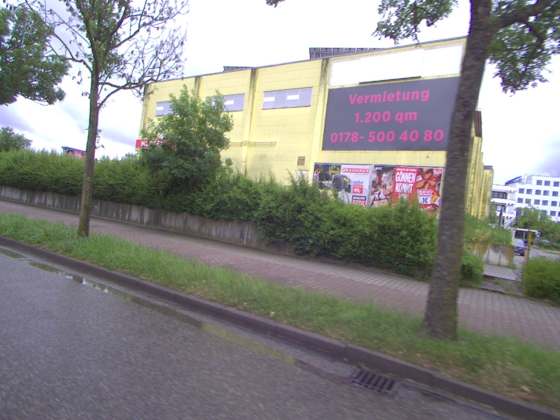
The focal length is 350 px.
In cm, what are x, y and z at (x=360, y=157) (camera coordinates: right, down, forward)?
(508, -319, 2187)

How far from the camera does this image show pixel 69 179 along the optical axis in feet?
63.5

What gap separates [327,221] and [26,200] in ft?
71.2

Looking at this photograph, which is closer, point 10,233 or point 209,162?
point 10,233

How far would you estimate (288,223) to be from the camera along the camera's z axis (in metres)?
12.0

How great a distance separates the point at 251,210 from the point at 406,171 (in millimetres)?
9635

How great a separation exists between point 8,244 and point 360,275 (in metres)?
9.29

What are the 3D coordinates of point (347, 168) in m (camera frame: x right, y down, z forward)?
(3.97, -2.35, 20.22)

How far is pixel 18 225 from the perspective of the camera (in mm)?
9608

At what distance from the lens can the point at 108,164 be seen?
18693mm

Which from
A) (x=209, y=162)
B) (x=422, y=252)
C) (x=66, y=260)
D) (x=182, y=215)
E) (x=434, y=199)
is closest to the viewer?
(x=66, y=260)

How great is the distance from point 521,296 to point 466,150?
6.45 m

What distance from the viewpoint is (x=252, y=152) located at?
26.3m

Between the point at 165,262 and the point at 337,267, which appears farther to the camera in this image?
the point at 337,267

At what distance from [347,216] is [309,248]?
1.63 metres

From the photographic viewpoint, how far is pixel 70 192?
19610 millimetres

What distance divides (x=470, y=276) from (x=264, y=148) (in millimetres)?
18585

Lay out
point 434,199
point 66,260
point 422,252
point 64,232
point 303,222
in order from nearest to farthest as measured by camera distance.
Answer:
point 66,260
point 64,232
point 422,252
point 303,222
point 434,199

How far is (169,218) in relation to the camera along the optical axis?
15623mm

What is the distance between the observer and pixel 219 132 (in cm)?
1531

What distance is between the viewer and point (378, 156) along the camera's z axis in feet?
69.8

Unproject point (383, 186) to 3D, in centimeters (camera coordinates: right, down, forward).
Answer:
(572, -124, 1903)

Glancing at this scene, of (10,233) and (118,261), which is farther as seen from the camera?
(10,233)
